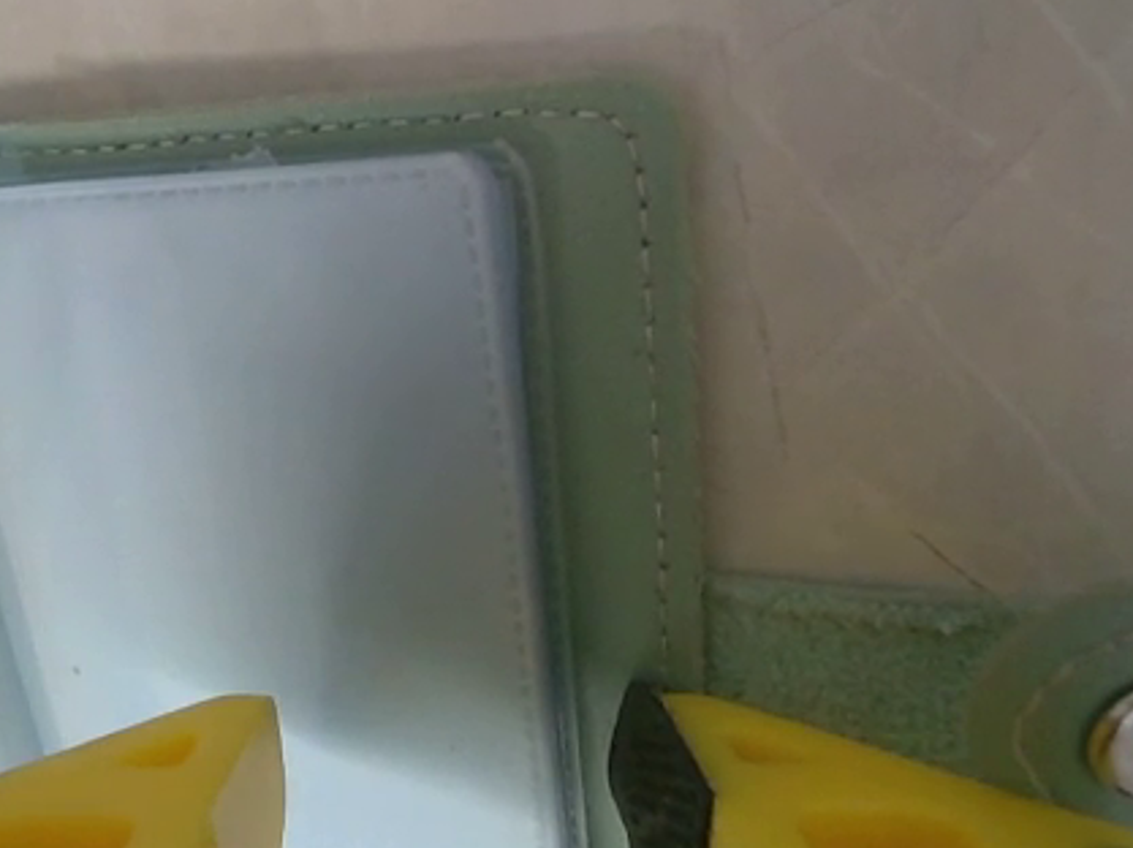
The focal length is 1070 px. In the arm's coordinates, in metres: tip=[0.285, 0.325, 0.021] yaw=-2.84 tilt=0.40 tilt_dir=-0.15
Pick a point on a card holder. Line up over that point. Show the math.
Card holder: pixel (634, 368)
Going straight down, the gripper lands at: (461, 748)
Gap right in the image ≈ 0.013 m
Gap up in the image ≈ 0.035 m
Image right, in the arm's axes = (cos(yaw), sin(yaw)) = (cos(-2.84), sin(-2.84)) = (-0.955, -0.297)
Image up, in the arm's axes = (-sin(yaw), cos(yaw)) = (0.297, -0.955)
Move = gap right × image right + gap up × image up = 0.013 × (-0.955, -0.297) + 0.035 × (0.297, -0.955) = (-0.002, -0.037) m
Goal = tip + move = (0.285, 0.325) + (-0.002, -0.037) = (0.283, 0.288) m
Length of the move = √((-0.002)² + (-0.037)²) = 0.037 m
Already lined up (within 0.02 m)? 0.037 ≥ 0.02, so no
